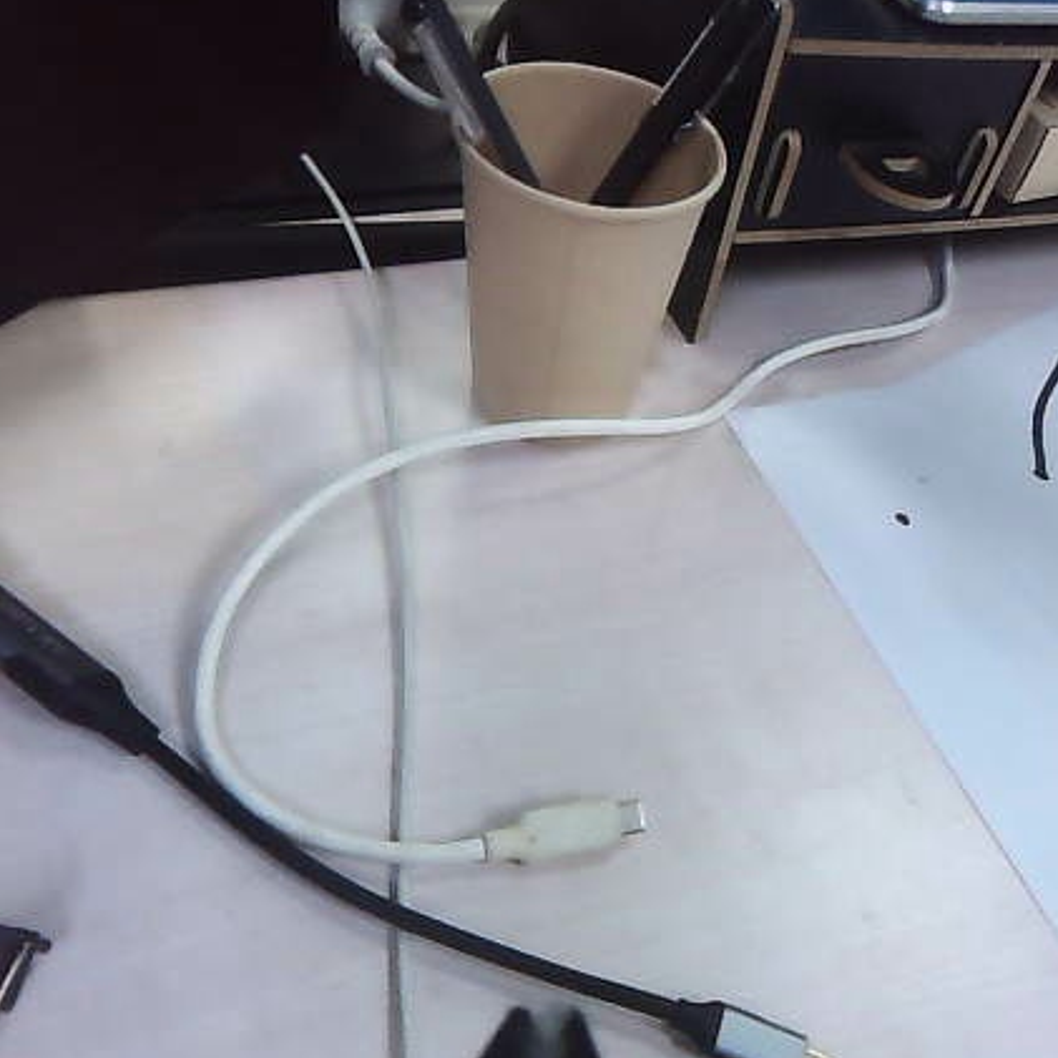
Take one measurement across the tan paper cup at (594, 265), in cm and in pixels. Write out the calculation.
Actual span ≈ 10.0 cm
Edges: (594, 69), (594, 415)
Span in pixels = 415 - 69 = 346 px
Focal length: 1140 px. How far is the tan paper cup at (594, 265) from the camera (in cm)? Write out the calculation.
Depth = focal length · actual span / span in pixels = 1140 · 10.0 / 346 = 32.9 cm
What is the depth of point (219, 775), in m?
0.27
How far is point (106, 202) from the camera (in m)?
0.30
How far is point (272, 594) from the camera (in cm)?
30.8
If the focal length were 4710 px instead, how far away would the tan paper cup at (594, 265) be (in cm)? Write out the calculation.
Depth = focal length · actual span / span in pixels = 4710 · 10.0 / 346 = 136.1 cm
